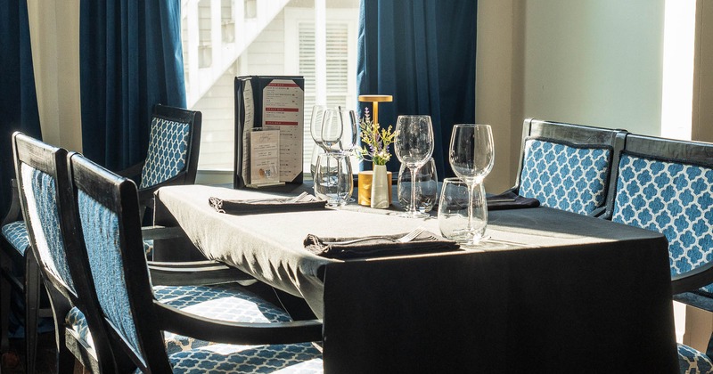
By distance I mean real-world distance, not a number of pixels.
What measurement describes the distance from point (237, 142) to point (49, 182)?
2.52 feet

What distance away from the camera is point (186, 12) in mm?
4758

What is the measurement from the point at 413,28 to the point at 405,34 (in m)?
0.05

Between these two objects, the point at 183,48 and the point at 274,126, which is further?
the point at 183,48

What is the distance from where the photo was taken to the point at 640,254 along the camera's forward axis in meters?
1.72

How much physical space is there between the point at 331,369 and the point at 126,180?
0.52 meters

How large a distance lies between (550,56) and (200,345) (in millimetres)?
2430

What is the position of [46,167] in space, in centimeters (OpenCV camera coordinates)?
(-70, -4, 185)

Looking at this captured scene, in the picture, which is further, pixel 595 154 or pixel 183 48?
pixel 183 48

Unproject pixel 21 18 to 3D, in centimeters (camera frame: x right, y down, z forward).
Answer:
(-152, -77, 372)

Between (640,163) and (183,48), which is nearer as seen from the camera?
(640,163)

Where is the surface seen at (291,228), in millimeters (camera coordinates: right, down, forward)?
(-147, 94, 1867)

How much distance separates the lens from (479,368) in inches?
62.9

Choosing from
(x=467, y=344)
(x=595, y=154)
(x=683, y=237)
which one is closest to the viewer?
(x=467, y=344)

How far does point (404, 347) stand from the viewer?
5.07 ft

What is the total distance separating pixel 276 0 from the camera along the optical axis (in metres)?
4.97

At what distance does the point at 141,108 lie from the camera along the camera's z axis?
153 inches

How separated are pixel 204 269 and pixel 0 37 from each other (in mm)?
2201

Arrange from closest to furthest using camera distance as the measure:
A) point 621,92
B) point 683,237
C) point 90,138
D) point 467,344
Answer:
point 467,344 < point 683,237 < point 621,92 < point 90,138

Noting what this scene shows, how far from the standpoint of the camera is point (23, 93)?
12.3 feet

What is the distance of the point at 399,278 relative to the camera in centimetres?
153

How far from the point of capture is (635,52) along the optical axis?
318 cm

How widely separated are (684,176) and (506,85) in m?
1.96
